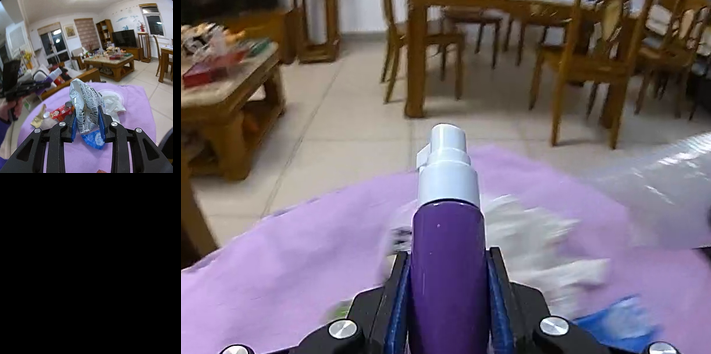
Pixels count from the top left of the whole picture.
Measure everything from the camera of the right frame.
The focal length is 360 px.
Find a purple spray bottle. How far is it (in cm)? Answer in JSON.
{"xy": [449, 309], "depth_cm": 9.2}
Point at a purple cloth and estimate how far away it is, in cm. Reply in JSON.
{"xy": [271, 297], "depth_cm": 26.7}
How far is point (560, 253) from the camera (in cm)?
33.3
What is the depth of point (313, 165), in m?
1.690
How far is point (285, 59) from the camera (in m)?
2.877
